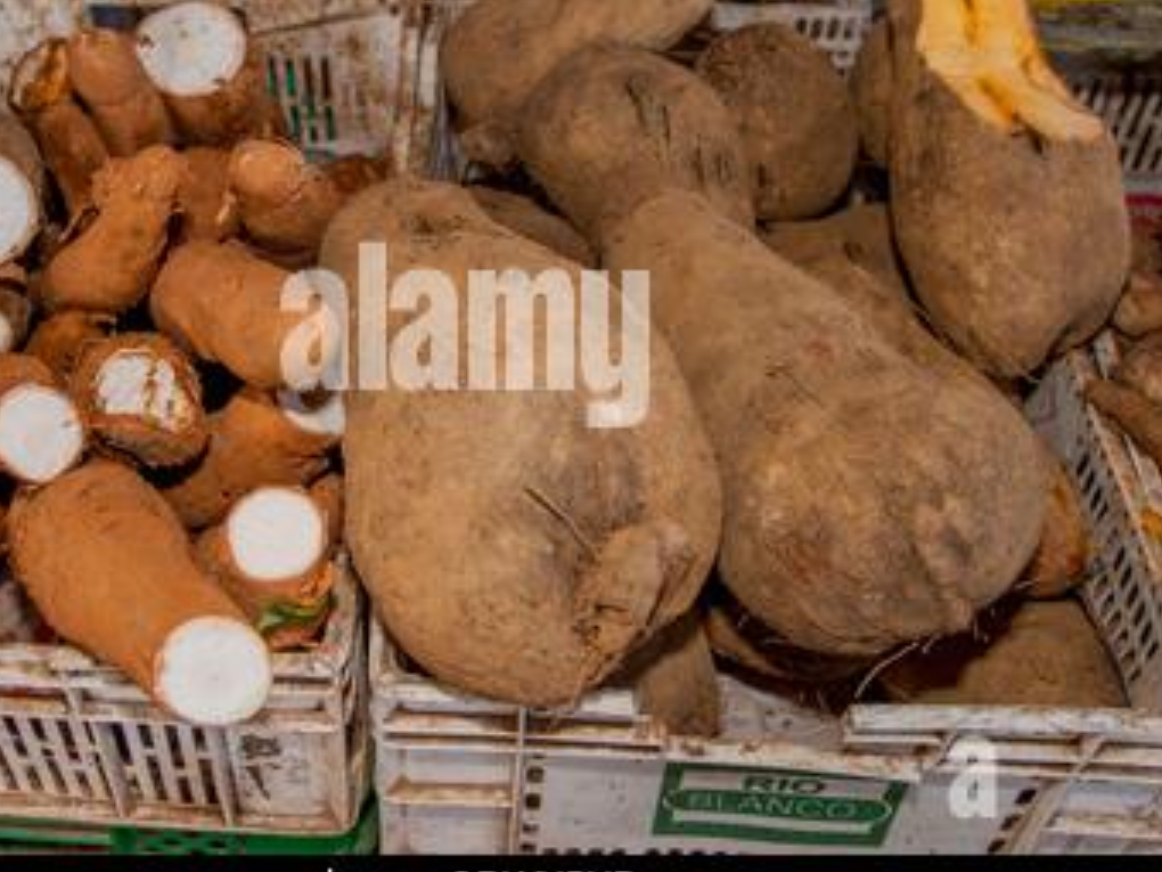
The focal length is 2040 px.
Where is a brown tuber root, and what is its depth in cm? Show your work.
Location: (138, 593)
Opposite edges: (39, 490), (254, 712)
Apparent size = sqrt((254 - 39)**2 + (712 - 490)**2) = 309 px
Real size ~ 16.1 cm
Depth = focal length * real size / apparent size = 2040 * 16.1 / 309 = 106.3 cm
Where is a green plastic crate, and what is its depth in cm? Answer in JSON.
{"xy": [5, 839], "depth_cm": 122.2}
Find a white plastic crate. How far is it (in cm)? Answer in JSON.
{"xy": [1122, 100], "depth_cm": 144.1}
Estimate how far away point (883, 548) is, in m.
1.04
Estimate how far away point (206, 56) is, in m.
1.24
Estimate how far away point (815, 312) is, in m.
1.12
